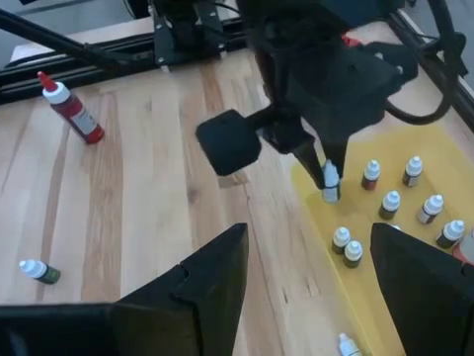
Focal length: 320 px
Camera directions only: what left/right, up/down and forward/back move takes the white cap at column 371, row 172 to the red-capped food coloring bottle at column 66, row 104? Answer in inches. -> Left by 16 in, up by 4 in, forward by 2 in.
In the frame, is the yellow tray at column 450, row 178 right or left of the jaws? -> Right.
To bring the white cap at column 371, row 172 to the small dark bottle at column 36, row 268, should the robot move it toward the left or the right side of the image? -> Left.
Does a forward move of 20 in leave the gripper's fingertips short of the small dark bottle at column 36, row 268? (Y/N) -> N.
